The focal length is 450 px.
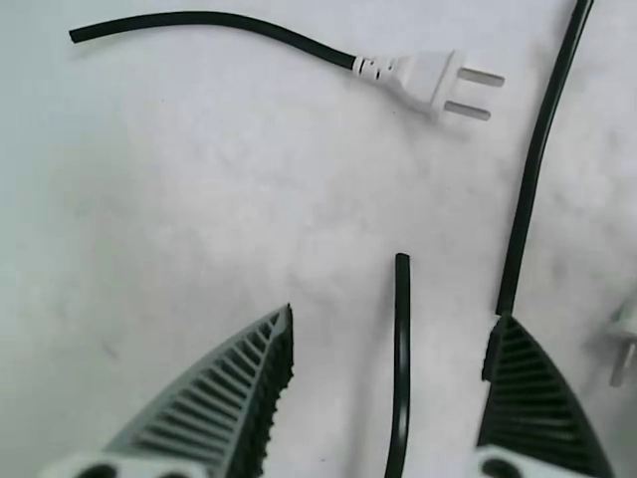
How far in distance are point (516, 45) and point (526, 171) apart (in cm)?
4.9

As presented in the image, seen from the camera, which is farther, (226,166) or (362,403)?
(226,166)

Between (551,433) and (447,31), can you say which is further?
(447,31)

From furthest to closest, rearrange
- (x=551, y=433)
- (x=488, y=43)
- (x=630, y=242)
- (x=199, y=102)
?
(x=199, y=102)
(x=488, y=43)
(x=630, y=242)
(x=551, y=433)

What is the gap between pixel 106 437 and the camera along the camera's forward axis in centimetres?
17.5

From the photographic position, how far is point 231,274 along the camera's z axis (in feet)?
0.574

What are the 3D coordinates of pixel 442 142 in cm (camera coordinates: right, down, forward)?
(4.6, -3.5, 16.6)

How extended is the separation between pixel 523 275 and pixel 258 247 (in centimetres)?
9.6

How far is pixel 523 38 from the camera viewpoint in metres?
0.166

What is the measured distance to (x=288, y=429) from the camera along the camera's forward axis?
16.1cm

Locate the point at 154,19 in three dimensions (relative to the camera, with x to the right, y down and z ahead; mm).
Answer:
(-71, -95, 195)

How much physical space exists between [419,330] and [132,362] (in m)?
0.111

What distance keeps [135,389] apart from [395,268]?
11.1 cm

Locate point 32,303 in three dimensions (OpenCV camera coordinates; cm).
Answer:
(-12.1, 2.7, 19.1)

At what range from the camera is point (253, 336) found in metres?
0.111

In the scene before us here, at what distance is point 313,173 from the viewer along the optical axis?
0.175 meters

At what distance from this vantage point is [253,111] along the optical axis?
184mm

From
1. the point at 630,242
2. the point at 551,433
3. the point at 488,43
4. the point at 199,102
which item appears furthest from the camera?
the point at 199,102

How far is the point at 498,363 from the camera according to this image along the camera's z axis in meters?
0.105

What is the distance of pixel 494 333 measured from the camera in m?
0.114

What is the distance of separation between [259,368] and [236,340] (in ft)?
0.036

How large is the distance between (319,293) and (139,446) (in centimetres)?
9.4
